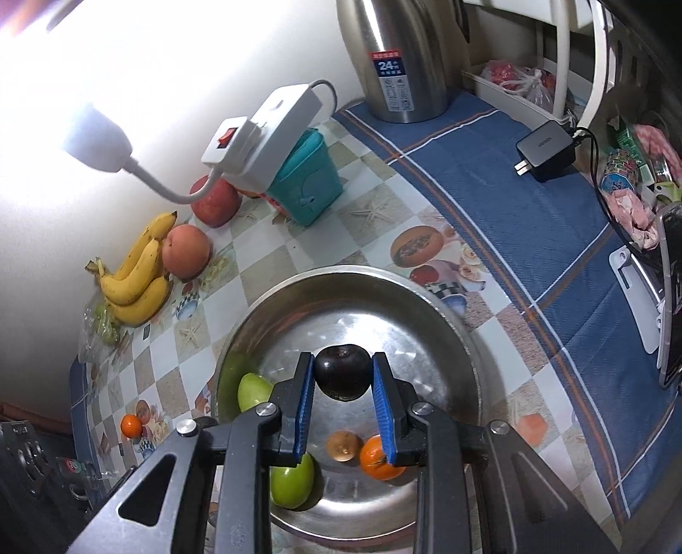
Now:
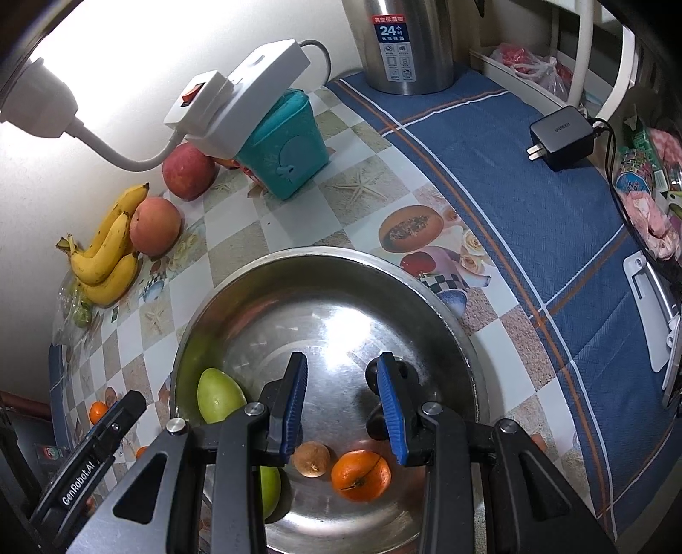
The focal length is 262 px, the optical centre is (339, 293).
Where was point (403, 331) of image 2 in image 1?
[415, 332]
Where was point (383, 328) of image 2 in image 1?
[399, 331]
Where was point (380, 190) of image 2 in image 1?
[390, 214]
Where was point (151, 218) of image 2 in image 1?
[184, 244]
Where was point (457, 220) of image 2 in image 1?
[455, 236]
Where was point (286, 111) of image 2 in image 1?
[306, 150]
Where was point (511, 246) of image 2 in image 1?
[502, 255]
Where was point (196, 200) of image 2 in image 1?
[222, 227]
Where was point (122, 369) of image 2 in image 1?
[156, 382]
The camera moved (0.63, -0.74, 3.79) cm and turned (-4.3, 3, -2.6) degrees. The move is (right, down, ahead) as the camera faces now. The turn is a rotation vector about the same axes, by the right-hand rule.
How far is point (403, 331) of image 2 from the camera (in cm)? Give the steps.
Same point in image 1: (415, 332)
Lens distortion: small
Without the rotation = (415, 332) rotated by (4.3, -3, 2.6) degrees = (398, 315)
Disparity in y = 315 − 331 = -16 px
Pixels from centre = 315 − 293 = 22 px
Depth = (focal length × move down − pixels from centre × move ahead) ÷ disparity = (262 × (-0.74) − 22 × 3.79) ÷ (-16) = (-193.88 − 83.38) ÷ (-16) = -277.26 ÷ (-16) = 17.3 cm
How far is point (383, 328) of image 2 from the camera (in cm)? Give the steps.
Same point in image 1: (399, 331)
Lens distortion: small
Without the rotation = (399, 331) rotated by (4.3, -3, 2.6) degrees = (383, 313)
Disparity in y = 313 − 328 = -15 px
Pixels from centre = 313 − 293 = 20 px
Depth = (focal length × move down − pixels from centre × move ahead) ÷ disparity = (262 × (-0.74) − 20 × 3.79) ÷ (-15) = (-193.88 − 75.8) ÷ (-15) = -269.68 ÷ (-15) = 18.0 cm
